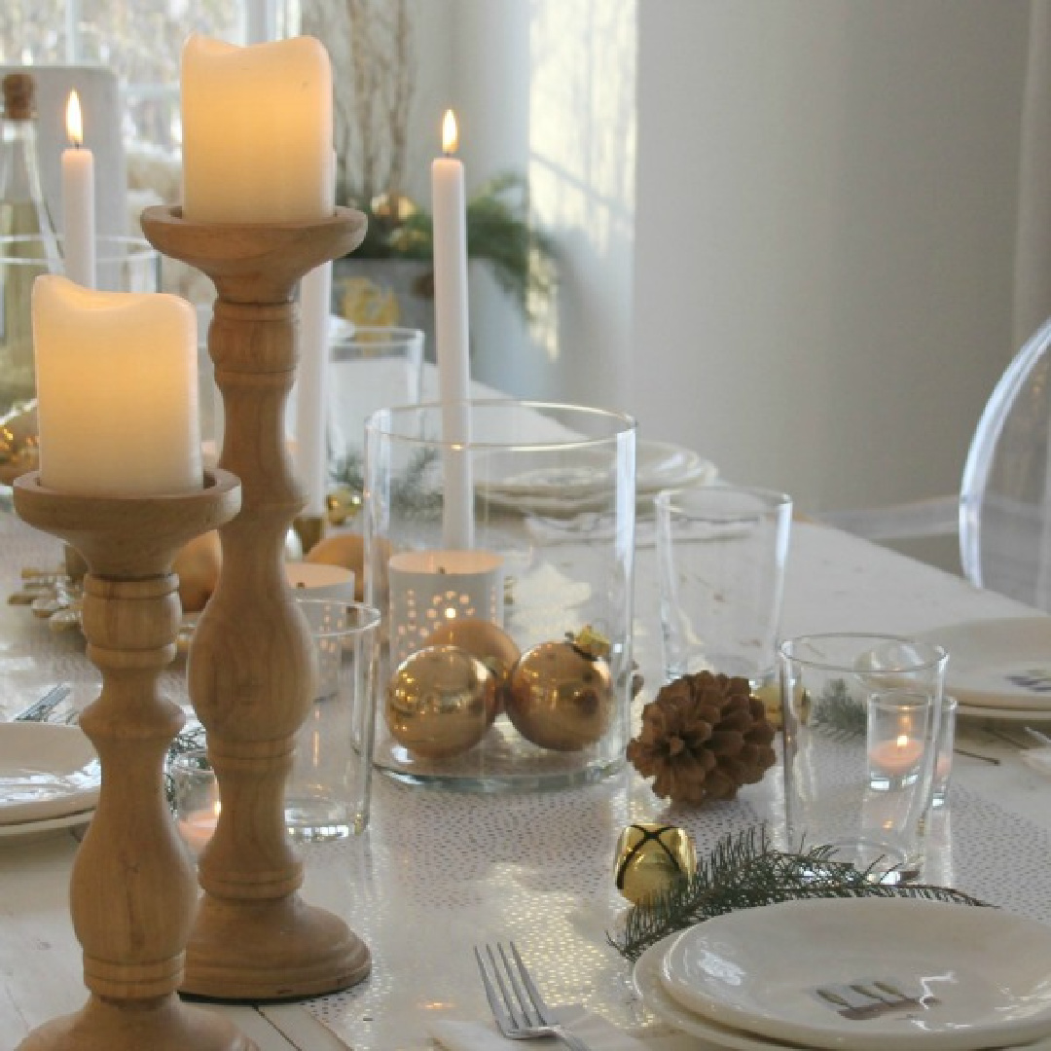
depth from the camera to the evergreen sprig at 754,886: 5.0 feet
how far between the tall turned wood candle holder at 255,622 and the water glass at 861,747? 1.2 feet
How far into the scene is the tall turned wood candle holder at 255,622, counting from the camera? 4.7 feet
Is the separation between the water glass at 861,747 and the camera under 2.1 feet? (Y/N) N
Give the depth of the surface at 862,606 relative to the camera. 7.1 feet
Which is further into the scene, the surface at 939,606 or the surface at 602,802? the surface at 939,606
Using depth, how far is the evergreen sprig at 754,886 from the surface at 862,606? 2.2 feet
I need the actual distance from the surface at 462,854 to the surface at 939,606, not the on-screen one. 2.2 feet
